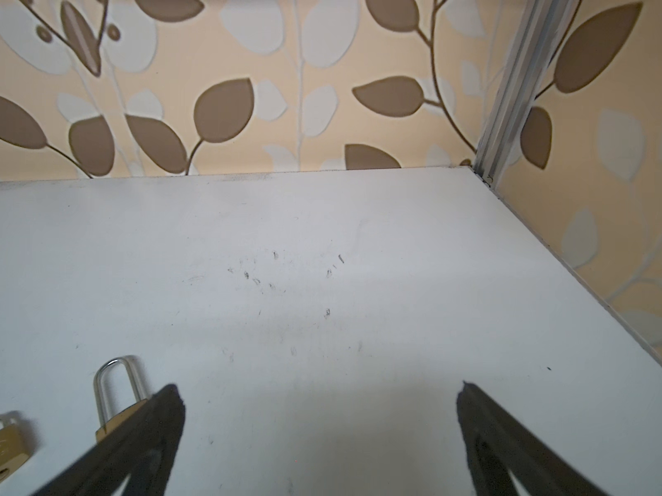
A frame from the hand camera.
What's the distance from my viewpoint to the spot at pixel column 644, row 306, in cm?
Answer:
28.5 centimetres
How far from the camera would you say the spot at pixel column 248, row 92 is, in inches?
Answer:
15.8 inches
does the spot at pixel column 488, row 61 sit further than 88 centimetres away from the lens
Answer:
No
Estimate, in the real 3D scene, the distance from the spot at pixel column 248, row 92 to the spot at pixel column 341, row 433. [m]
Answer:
0.416 metres
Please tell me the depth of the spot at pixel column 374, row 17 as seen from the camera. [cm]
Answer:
36.2 centimetres
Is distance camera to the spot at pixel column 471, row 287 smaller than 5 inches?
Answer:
No
